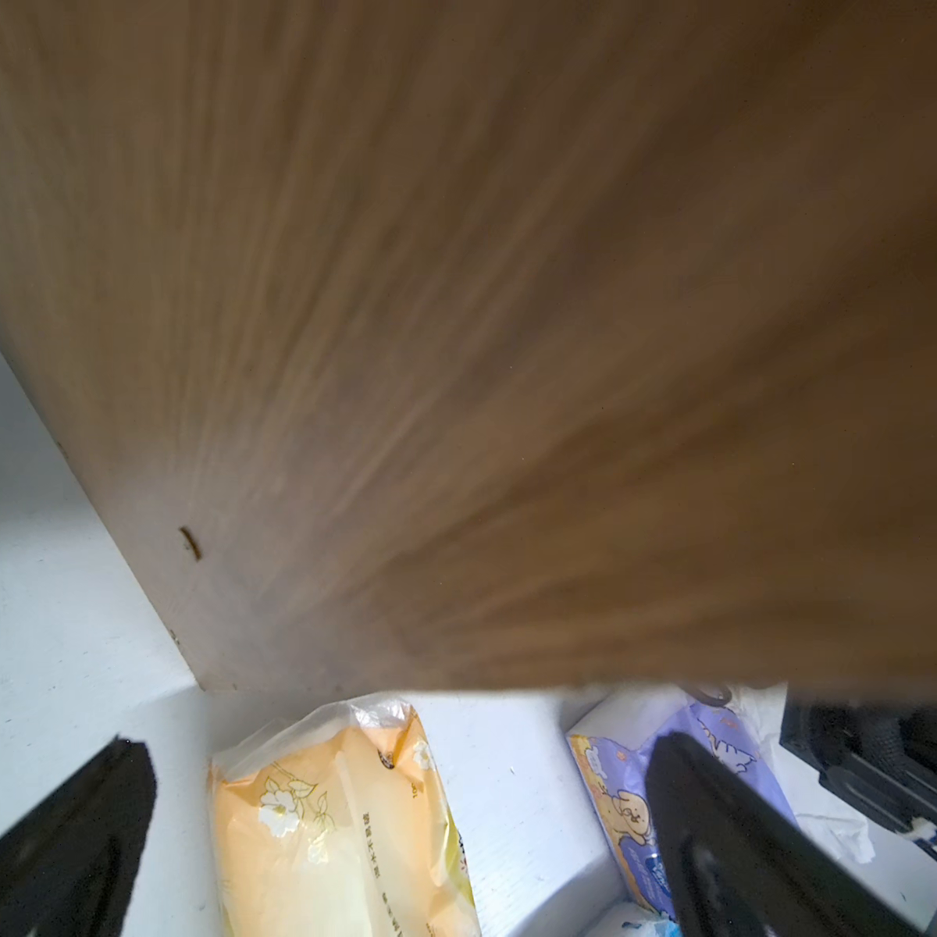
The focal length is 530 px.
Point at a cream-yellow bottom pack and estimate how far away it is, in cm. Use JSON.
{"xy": [337, 837], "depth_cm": 21.5}
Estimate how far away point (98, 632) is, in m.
0.241
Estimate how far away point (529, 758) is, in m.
0.309
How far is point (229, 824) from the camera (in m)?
0.198
